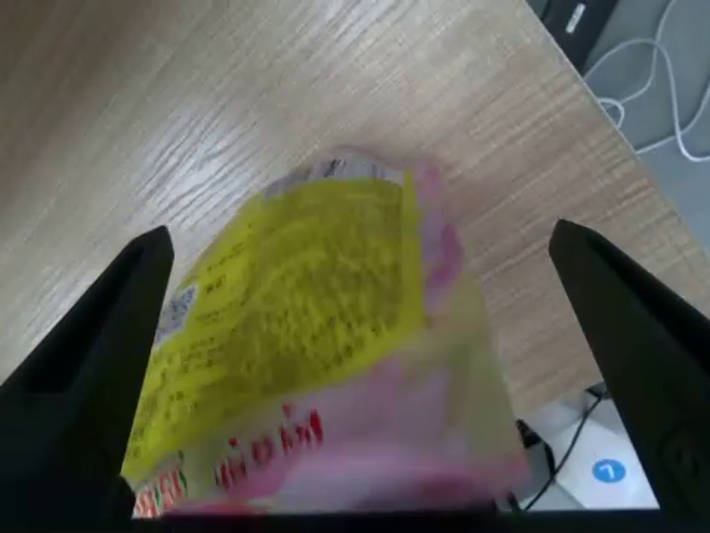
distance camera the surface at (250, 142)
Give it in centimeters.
Roughly 24.2 cm.
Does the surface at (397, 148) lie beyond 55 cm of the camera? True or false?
False.
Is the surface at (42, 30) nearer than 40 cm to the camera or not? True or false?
True.
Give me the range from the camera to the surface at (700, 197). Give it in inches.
I'd say 34.6 in.
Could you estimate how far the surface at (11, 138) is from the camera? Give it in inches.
About 10.8 in.
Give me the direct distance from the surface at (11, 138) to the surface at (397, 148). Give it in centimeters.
23.2 cm or so.
